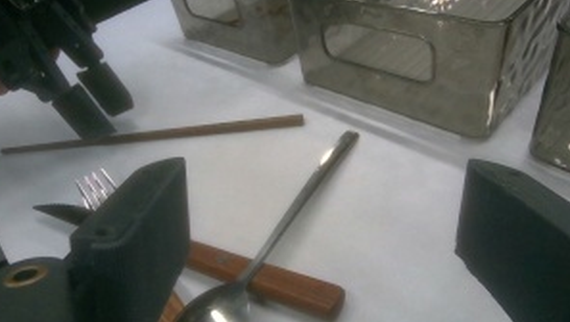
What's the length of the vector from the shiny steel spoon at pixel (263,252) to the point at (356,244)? 4.7 centimeters.
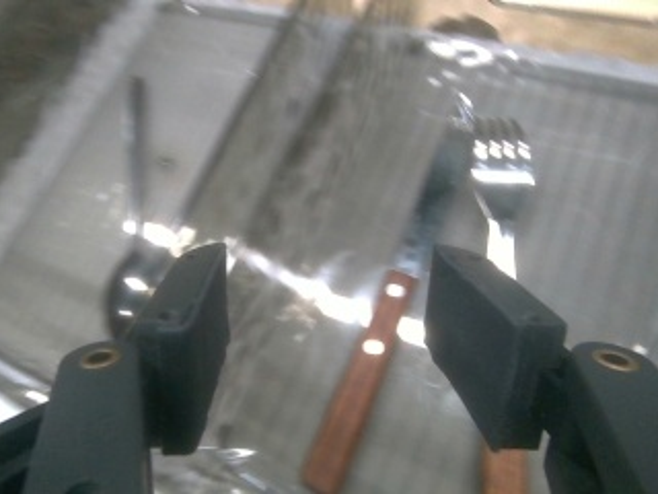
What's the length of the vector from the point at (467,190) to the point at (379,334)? 8.6 centimeters.
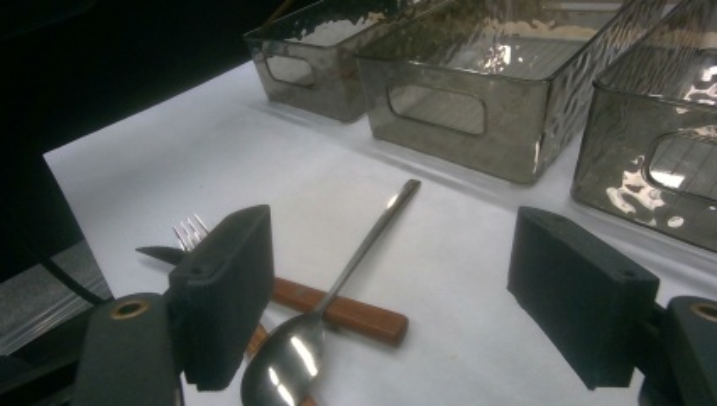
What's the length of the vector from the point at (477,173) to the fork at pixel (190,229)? 22.5 centimeters.
